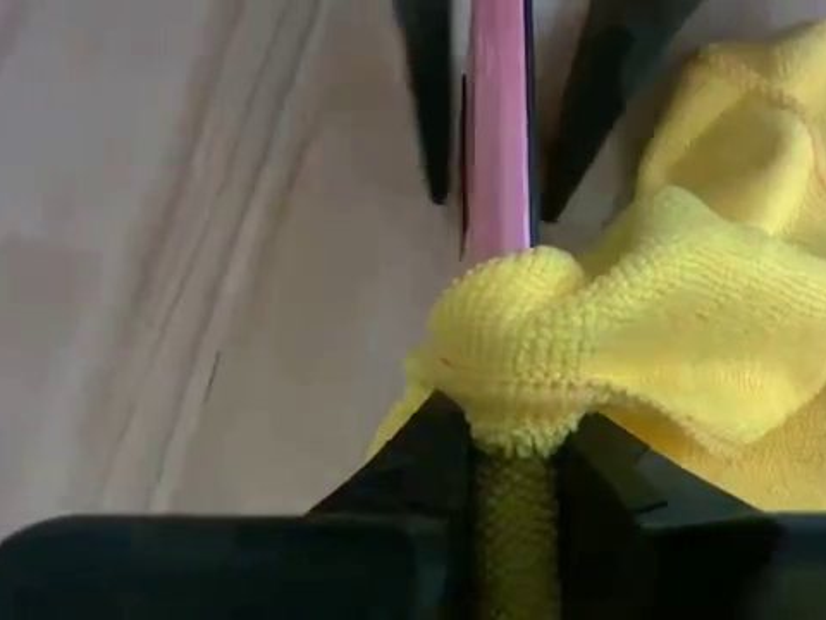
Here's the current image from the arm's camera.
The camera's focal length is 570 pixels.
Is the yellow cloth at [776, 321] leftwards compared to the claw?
No
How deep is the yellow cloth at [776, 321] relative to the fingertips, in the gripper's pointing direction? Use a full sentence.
For the fingertips to be even with the yellow cloth at [776, 321], the arm must advance 8 mm.
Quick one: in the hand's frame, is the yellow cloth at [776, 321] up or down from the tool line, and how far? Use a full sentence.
The vertical component of the yellow cloth at [776, 321]'s offset from the gripper axis, in the wrist image, is 14 mm up.
